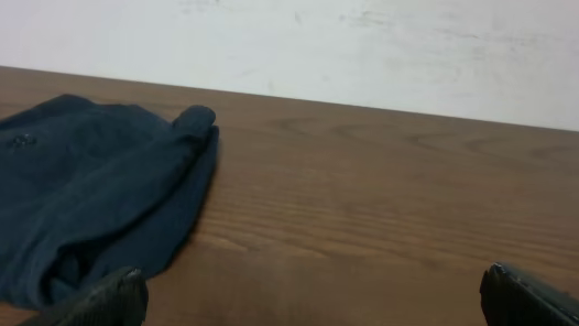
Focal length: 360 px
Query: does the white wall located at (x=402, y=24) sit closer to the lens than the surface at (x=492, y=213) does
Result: No.
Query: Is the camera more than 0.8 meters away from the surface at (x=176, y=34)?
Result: No.
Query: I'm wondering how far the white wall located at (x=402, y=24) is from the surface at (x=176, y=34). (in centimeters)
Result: Taking depth into account, the surface at (x=176, y=34) and the white wall located at (x=402, y=24) are 34.4 centimeters apart.
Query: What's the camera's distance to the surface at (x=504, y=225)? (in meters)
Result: Measured from the camera, the surface at (x=504, y=225) is 0.372 meters away.
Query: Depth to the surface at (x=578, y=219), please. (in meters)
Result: The surface at (x=578, y=219) lies at roughly 0.390 meters from the camera.
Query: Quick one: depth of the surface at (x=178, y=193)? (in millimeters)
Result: The camera sees the surface at (x=178, y=193) at a depth of 333 millimeters.
